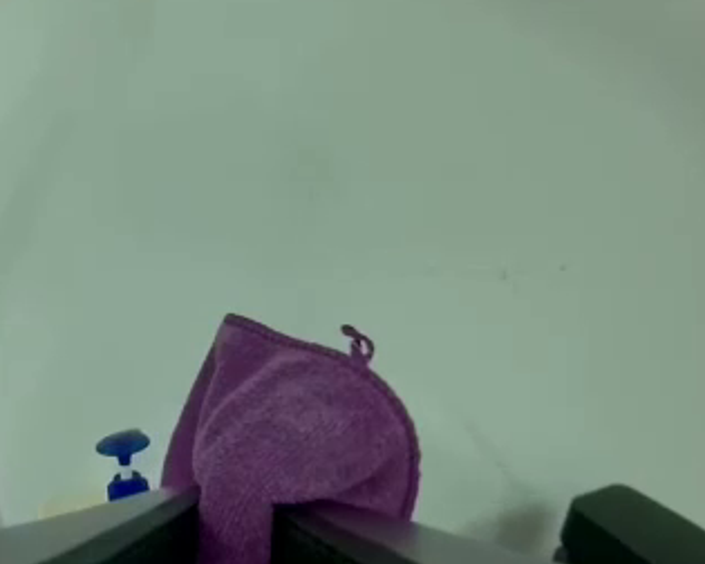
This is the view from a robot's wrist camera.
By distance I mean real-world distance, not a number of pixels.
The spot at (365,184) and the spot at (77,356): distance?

0.295 m

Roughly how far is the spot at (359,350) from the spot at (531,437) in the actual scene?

0.101 m

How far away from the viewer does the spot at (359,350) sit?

0.185 m

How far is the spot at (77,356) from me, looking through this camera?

0.242 m

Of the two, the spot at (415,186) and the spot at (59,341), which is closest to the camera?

The spot at (415,186)

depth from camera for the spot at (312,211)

0.196 m

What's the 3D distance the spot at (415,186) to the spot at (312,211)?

0.057 m

